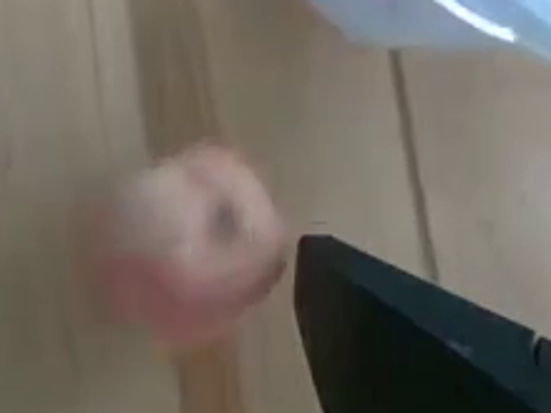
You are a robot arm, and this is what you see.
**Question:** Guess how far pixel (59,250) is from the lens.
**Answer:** 12.0 centimeters

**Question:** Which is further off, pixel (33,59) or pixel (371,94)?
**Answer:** pixel (371,94)

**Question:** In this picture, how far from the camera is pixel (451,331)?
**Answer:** 8.5 centimeters

